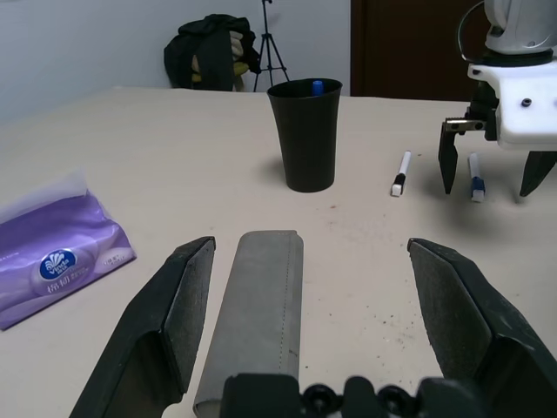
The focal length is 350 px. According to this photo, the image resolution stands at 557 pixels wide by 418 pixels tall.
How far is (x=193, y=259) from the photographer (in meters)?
0.10

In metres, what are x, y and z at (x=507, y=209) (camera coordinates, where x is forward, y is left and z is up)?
(0.338, -0.230, 0.001)

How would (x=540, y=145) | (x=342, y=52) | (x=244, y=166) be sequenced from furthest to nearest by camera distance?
(x=342, y=52)
(x=244, y=166)
(x=540, y=145)

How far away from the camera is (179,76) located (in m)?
1.68

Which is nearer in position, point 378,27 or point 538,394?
point 538,394

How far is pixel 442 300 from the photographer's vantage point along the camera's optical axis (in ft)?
0.31

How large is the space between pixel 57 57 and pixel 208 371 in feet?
5.04

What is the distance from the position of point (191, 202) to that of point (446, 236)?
282 millimetres

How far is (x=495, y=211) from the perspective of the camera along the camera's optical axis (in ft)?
1.11

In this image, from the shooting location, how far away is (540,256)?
0.28 meters

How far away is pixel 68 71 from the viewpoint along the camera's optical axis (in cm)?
134.8

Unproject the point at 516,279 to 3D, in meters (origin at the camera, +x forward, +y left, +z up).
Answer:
(0.261, -0.184, -0.054)

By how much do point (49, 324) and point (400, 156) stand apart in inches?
16.98

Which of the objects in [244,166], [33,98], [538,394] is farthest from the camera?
[33,98]

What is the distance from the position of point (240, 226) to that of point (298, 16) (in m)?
2.19

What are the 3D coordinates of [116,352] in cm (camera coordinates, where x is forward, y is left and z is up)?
(6.7, 3.2, -2.8)

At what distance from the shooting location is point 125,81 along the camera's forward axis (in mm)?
1567

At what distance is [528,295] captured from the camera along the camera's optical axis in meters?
0.25

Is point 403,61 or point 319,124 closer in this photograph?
point 319,124

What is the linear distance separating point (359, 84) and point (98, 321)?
220.0 cm

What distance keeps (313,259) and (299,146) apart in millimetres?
128

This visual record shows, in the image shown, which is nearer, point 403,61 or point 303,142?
point 303,142

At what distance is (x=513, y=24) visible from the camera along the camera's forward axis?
10.03 inches
